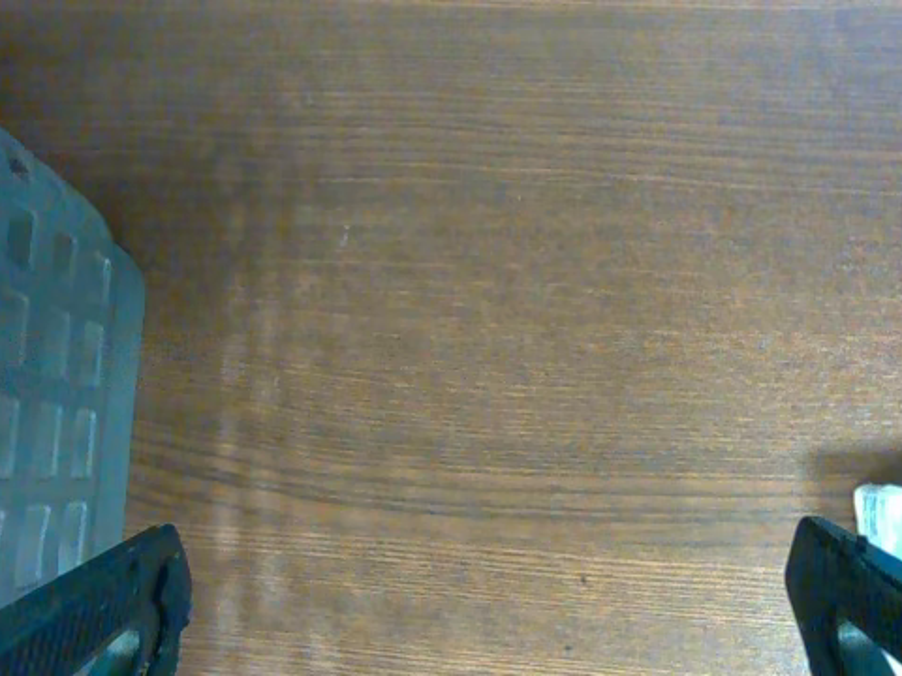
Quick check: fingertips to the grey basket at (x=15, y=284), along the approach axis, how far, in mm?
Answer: approximately 131mm
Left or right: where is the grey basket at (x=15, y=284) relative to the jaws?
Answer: left
